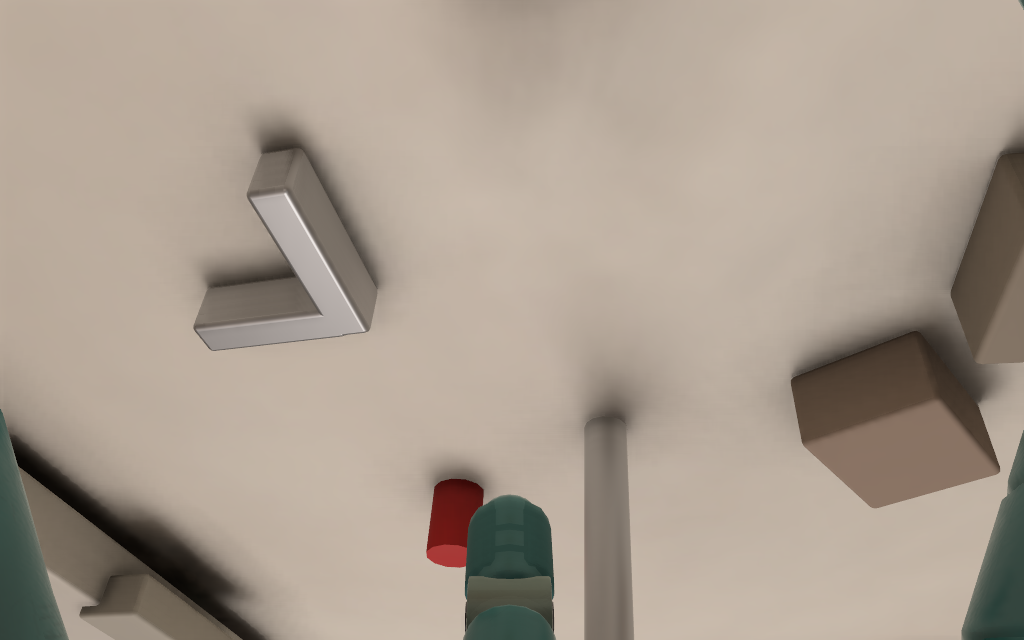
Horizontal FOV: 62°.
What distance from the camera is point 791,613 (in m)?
0.456

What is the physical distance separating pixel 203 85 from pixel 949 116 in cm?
18.7

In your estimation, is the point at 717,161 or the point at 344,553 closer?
the point at 717,161

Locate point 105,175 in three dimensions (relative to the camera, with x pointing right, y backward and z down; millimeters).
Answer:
(-115, -243, -41)

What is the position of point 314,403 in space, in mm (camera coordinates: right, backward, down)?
(-75, -327, 32)

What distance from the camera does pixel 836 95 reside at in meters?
0.210

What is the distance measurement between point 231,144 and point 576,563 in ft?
0.904

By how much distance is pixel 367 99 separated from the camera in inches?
8.60

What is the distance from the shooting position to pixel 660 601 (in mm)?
453

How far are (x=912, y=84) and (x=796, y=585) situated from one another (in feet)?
0.969

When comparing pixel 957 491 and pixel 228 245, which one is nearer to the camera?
pixel 228 245

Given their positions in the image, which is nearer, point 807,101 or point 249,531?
point 807,101

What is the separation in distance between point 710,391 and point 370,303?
126 millimetres

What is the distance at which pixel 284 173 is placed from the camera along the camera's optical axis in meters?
0.224

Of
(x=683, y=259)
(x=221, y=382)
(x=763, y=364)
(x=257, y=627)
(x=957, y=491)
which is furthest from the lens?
(x=257, y=627)

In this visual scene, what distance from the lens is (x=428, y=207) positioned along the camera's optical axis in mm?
246

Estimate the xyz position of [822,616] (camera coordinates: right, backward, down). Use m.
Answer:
(0.165, -0.457, 0.158)

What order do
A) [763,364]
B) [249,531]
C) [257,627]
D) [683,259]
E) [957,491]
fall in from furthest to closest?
[257,627] → [249,531] → [957,491] → [763,364] → [683,259]

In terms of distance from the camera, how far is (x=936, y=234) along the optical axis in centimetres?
24.3

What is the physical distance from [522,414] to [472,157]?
0.124m

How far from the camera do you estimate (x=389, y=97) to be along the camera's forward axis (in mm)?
218

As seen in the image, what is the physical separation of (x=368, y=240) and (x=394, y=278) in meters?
0.018

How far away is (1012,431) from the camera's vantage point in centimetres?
31.6
